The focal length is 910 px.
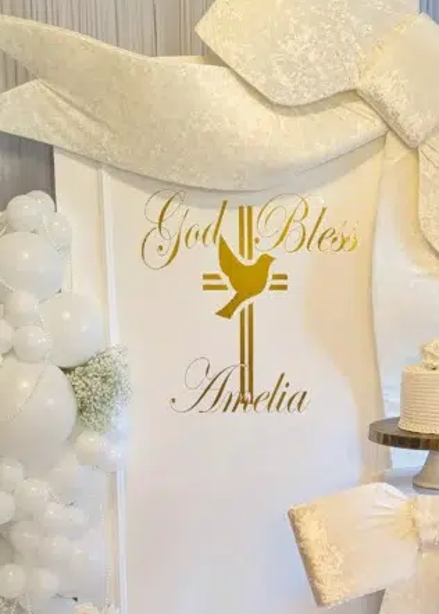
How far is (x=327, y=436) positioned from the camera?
2634 millimetres

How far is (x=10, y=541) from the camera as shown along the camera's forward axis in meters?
2.56

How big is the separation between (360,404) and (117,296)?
0.78 metres

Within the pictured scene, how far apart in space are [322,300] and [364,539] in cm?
92

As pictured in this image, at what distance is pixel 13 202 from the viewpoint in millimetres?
2568

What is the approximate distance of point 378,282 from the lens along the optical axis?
2.54 meters

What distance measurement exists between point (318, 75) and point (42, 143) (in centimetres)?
94

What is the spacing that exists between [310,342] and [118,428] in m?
0.61

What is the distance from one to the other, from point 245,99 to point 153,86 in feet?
0.82

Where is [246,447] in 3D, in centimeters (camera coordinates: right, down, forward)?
(8, 42, 266)

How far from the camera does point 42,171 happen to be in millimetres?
2959

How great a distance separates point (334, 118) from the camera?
2.56m

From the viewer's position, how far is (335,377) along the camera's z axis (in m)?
2.63

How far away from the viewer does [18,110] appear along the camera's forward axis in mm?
2678

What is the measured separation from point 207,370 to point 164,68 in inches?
33.0

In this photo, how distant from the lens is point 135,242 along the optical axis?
8.83 feet

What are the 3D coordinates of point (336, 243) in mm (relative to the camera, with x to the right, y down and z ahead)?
(335, -178, 2619)

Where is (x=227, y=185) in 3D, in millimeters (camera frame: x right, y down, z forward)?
(23, -336, 2603)
